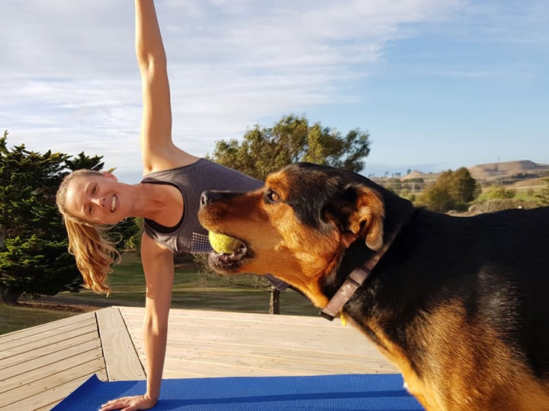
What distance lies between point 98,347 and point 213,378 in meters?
1.36

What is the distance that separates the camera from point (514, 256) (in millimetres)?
1596

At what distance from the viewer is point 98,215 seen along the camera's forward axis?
264 cm

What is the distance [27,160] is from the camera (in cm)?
1068

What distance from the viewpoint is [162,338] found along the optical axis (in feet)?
9.30

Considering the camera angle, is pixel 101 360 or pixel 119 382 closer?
pixel 119 382

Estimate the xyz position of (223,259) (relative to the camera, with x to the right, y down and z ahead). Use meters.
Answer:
(-0.20, 0.22, 2.04)

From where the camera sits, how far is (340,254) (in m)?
1.74

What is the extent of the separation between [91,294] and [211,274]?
4263 mm

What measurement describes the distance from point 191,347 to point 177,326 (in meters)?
0.66

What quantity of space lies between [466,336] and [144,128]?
2.01 meters

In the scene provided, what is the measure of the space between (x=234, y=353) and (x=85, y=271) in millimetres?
1496

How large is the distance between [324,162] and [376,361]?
7.88 meters

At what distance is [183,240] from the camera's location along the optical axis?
270 centimetres

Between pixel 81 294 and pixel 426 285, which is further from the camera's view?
pixel 81 294

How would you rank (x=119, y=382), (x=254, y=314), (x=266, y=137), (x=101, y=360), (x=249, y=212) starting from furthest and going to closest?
1. (x=266, y=137)
2. (x=254, y=314)
3. (x=101, y=360)
4. (x=119, y=382)
5. (x=249, y=212)

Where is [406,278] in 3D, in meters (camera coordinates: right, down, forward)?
(0.43, 0.24, 1.64)

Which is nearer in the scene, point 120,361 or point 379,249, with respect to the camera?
point 379,249

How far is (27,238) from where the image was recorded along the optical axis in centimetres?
1037

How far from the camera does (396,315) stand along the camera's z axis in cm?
165

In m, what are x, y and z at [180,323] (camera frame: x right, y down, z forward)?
(-0.91, 1.15, 4.91)

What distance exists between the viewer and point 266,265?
193cm

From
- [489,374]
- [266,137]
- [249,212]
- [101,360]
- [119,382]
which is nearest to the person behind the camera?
[489,374]
